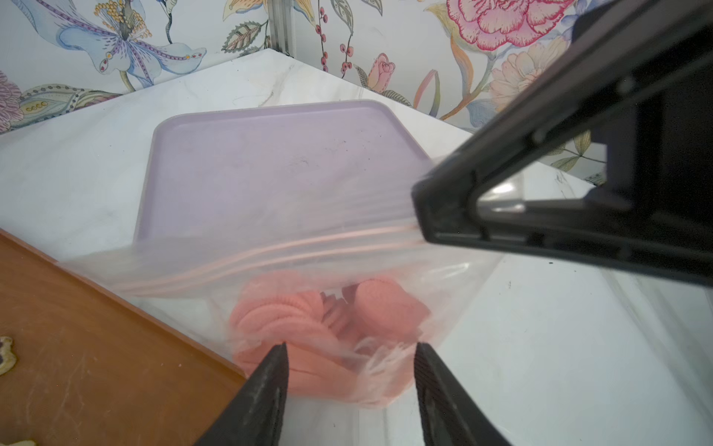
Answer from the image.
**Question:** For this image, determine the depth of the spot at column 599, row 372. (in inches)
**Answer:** 7.5 inches.

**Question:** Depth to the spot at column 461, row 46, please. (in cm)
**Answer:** 40.4 centimeters.

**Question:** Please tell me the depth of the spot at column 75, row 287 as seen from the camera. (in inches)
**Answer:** 7.1 inches.

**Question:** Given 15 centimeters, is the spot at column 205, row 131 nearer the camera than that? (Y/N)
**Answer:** N.

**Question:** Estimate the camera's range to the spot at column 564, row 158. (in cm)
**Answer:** 41.5 centimeters.

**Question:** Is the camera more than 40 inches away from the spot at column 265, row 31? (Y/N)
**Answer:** N.

